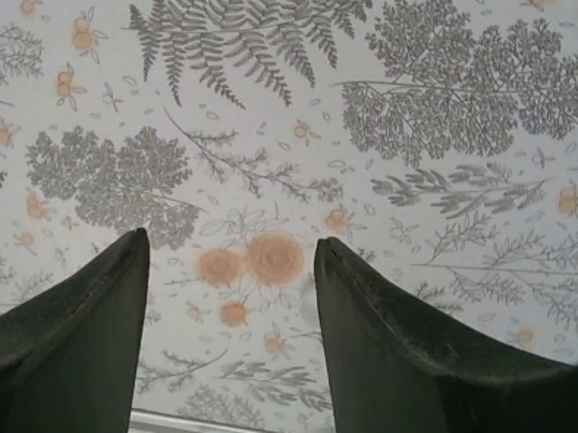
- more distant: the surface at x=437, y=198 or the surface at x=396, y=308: The surface at x=437, y=198
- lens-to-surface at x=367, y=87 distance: 0.363 m
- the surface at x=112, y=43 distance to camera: 0.363 m
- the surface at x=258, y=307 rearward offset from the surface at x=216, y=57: 0.065 m
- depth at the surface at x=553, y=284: 0.402 m
